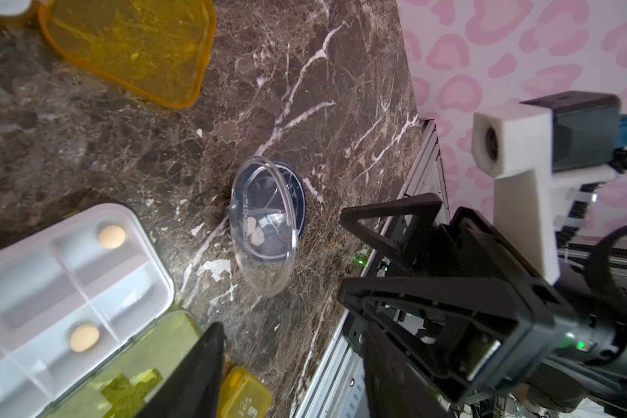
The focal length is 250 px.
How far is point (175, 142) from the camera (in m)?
0.156
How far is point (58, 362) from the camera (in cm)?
11.4
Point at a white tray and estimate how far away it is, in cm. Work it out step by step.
Pixel: (53, 283)
Endpoints: (9, 246), (74, 384)
Apparent size = sqrt((74 - 9)^2 + (384 - 246)^2) = 153 px
Real size: about 6.5 cm
Distance from the camera = focal length * real size / apparent size = 250 * 6.5 / 153 = 10.6 cm
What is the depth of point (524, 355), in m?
0.116
